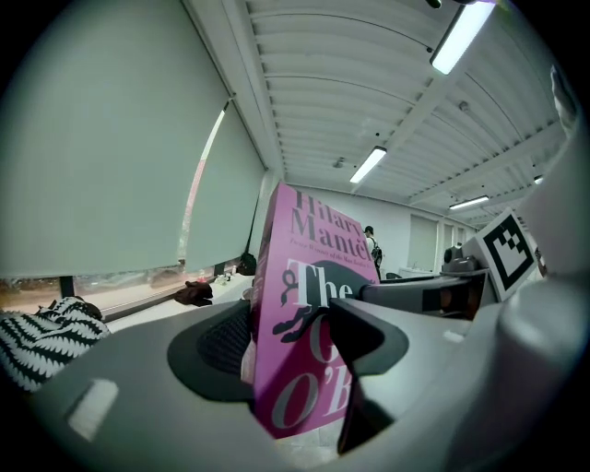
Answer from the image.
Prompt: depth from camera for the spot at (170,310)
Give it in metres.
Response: 0.809 m

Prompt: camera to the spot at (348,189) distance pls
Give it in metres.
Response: 3.563 m

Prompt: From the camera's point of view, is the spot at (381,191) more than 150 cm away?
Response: Yes

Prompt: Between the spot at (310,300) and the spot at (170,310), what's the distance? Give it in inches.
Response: 52.1 in

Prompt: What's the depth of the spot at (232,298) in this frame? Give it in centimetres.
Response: 167.7 cm

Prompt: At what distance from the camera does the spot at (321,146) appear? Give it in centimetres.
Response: 228.1 cm

